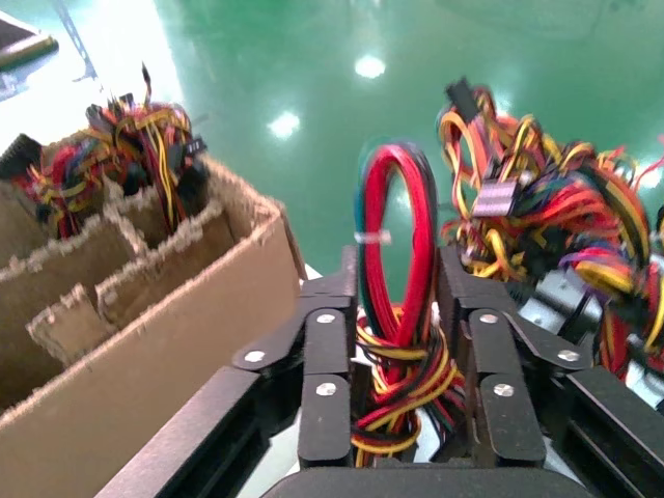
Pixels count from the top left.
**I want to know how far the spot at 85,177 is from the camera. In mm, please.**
464 mm

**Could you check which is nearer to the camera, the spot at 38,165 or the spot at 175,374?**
the spot at 175,374

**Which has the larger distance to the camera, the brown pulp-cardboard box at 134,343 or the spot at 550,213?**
the brown pulp-cardboard box at 134,343

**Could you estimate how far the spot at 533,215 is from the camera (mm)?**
206 mm

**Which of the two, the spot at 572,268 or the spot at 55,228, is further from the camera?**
the spot at 55,228

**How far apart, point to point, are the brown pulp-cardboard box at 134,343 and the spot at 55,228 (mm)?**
219 mm

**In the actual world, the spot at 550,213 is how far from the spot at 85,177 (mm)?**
435 mm

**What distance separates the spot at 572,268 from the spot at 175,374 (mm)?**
325 mm

